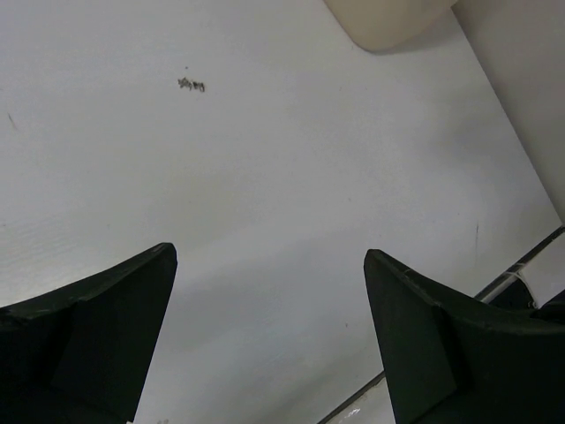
**Question:** Please say if the white-capped plastic bottle is on the left or right of the tool.
**Answer:** right

**Question:** Looking at this photo, what's the depth of the white-capped plastic bottle in centimetres? Leave out the unit.
**Answer:** 47.2

